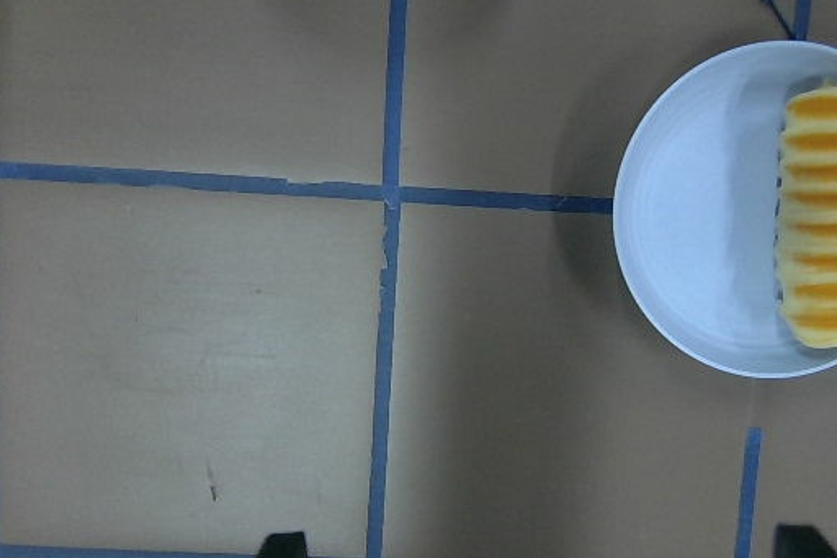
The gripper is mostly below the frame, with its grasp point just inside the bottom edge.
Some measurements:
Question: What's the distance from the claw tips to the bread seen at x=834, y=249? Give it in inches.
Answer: roughly 13.7 inches

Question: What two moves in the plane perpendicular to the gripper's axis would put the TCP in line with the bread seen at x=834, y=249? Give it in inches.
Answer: right: 7.6 inches; up: 1.5 inches

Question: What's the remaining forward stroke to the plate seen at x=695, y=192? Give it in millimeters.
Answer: roughly 325 millimeters

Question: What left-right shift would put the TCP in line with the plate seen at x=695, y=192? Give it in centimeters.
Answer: right: 12.2 centimeters

